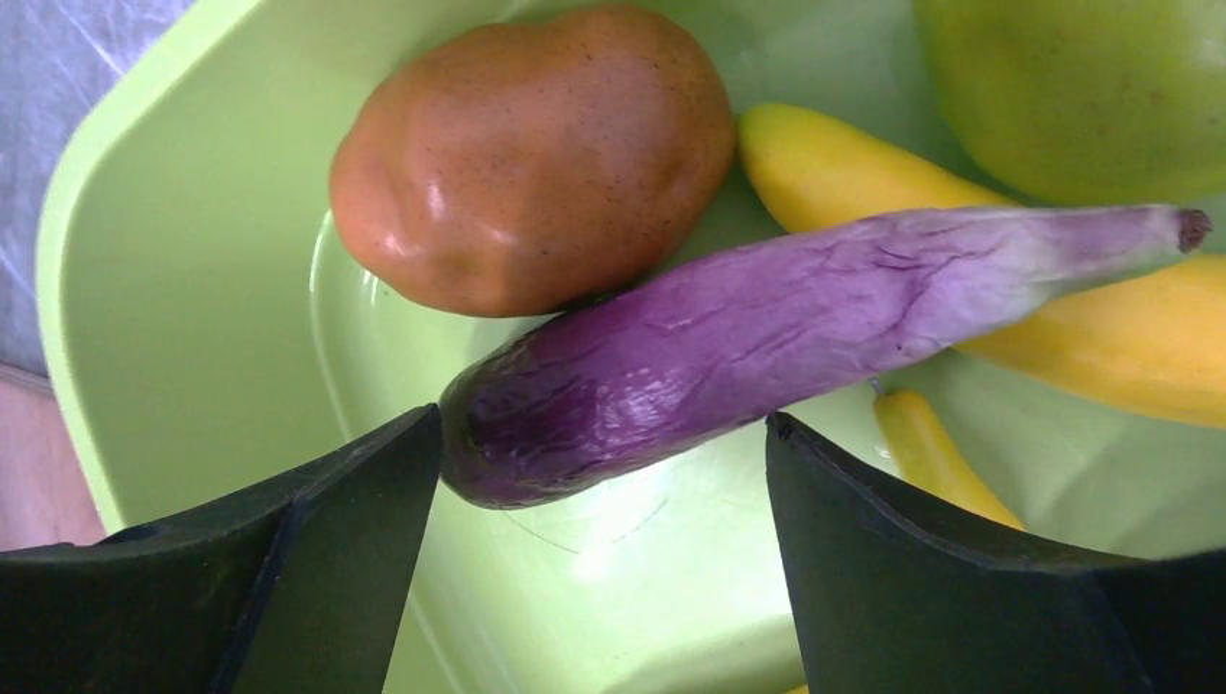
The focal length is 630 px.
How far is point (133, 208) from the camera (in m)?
0.14
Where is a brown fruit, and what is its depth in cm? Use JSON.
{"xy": [538, 151], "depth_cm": 12.0}
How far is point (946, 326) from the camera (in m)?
0.10
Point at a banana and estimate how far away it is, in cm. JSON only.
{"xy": [1121, 343], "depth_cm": 11.2}
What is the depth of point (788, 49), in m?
0.15
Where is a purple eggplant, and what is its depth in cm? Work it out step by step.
Position in the image: (803, 311)
Edge pixels: (446, 449), (1069, 209)
Apparent span = √((1069 − 446)² + (449 − 209)²) = 668 px
Actual span ≈ 12.3 cm
Depth = focal length × actual span ÷ apparent span = 630 × 12.3 ÷ 668 = 11.6 cm
